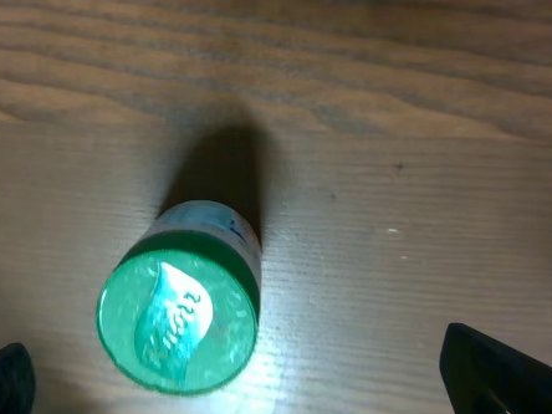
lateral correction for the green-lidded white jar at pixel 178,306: left
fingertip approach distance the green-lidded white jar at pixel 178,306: 2.3 inches
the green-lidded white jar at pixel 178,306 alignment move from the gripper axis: left 0.8 inches and down 1.0 inches
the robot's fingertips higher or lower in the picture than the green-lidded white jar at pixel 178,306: lower
